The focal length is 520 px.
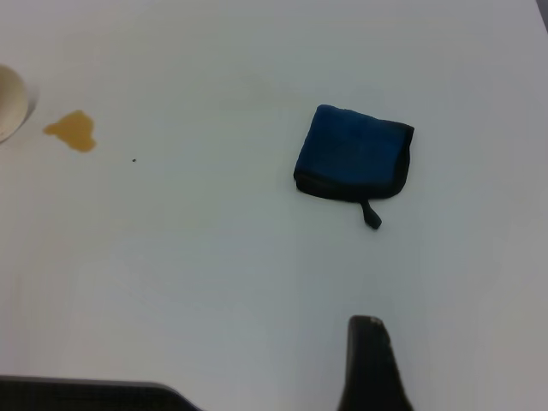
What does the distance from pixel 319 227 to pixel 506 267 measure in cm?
18.6

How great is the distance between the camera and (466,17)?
0.71m

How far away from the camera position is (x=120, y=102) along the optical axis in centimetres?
63.0

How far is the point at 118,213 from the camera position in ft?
1.80

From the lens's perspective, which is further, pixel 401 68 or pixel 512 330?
pixel 401 68

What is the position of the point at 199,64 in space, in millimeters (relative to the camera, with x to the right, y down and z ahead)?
(-89, -185, 663)

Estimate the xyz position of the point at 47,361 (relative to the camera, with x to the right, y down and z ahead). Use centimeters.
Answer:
(-19.8, 13.6, 46.9)

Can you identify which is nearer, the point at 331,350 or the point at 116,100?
the point at 331,350

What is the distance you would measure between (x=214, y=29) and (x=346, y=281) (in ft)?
1.28

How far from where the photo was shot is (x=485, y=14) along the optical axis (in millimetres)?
714

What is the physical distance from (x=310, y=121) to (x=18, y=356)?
389mm

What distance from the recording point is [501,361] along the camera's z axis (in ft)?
1.54

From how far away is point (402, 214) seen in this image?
1.799 feet

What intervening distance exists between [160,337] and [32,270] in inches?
5.89

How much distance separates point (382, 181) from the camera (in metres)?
0.55

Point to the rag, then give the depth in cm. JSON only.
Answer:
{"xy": [355, 163], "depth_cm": 56.2}

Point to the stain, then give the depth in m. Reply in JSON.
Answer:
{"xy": [70, 130], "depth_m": 0.608}

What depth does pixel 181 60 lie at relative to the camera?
2.188ft

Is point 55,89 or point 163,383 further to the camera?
point 55,89
